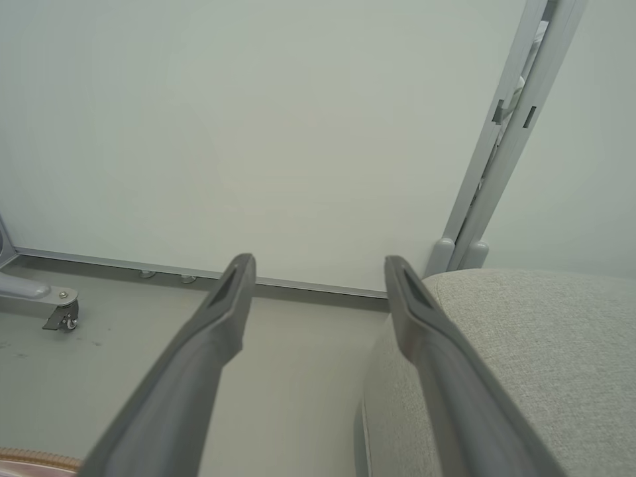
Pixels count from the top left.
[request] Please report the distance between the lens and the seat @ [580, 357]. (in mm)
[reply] About 268 millimetres from the camera.
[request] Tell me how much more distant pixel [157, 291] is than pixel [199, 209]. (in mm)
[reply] Approximately 115 millimetres.
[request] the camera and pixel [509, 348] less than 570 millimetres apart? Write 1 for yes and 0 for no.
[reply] 1
